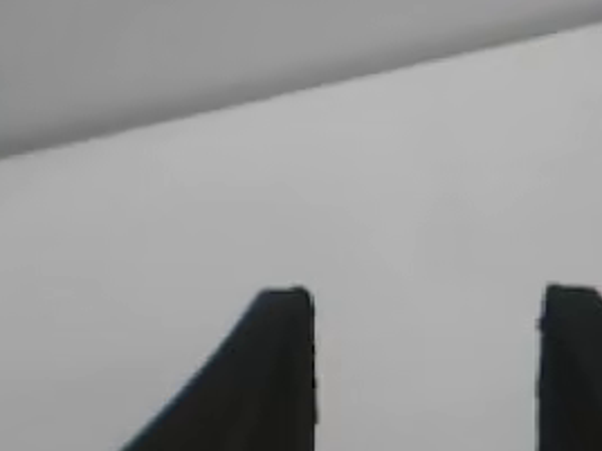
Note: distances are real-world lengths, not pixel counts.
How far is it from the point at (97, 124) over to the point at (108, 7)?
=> around 5.6 centimetres
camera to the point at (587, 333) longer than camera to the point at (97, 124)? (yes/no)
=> no
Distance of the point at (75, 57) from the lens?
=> around 40.3 centimetres
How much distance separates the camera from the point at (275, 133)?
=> around 41.8 centimetres
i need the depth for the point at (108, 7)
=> around 38.8 centimetres
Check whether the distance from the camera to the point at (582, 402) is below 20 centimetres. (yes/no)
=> yes
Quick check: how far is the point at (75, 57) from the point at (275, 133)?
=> around 7.3 centimetres
